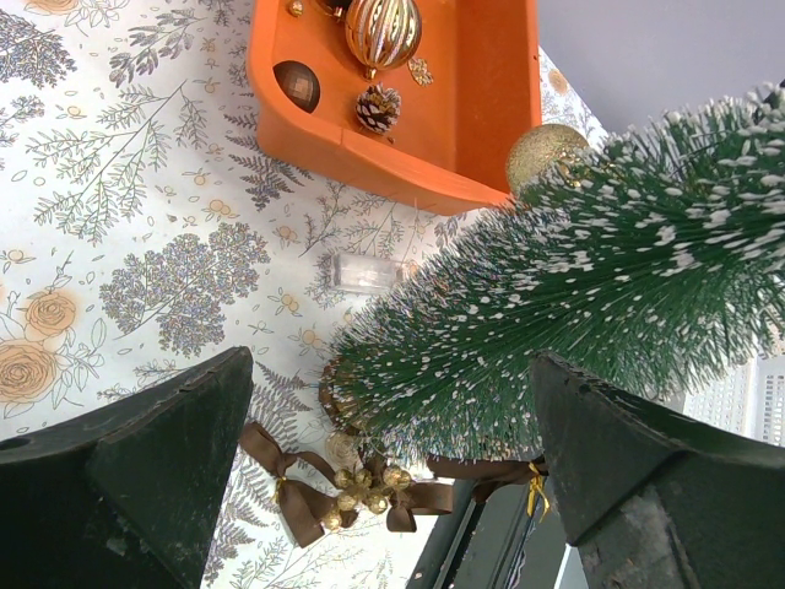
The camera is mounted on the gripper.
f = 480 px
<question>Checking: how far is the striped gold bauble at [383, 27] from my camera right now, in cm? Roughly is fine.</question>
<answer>45</answer>
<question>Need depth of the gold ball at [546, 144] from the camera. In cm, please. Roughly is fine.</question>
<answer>21</answer>
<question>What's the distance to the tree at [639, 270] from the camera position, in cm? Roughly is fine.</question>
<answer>14</answer>
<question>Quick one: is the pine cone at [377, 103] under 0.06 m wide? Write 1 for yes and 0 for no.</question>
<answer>1</answer>
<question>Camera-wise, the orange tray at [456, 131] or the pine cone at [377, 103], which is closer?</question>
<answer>pine cone</answer>
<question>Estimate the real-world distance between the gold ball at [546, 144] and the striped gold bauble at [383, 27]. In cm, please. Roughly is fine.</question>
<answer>31</answer>
